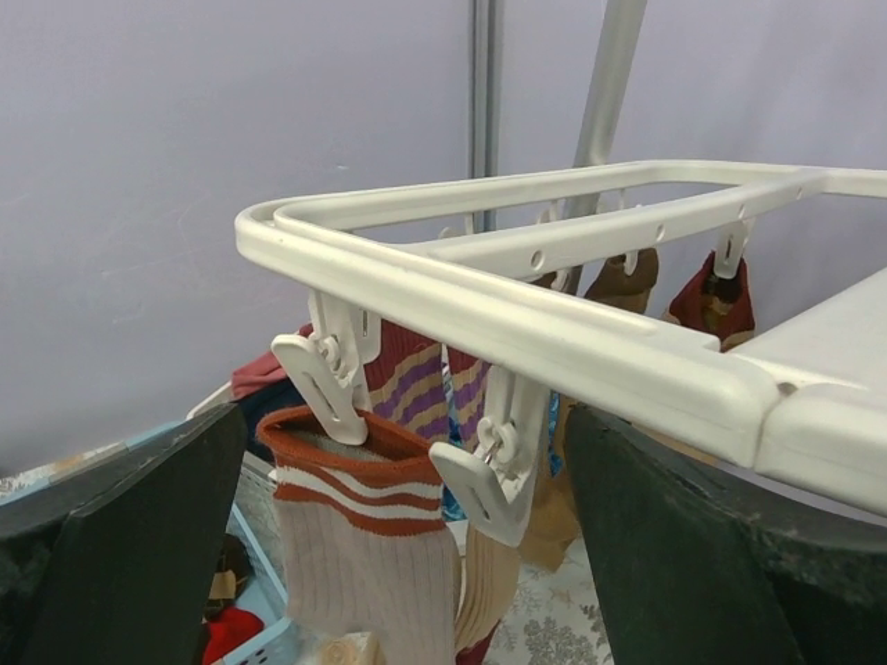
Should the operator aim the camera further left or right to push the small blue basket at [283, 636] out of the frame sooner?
right
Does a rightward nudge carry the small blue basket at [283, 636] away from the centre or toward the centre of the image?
toward the centre
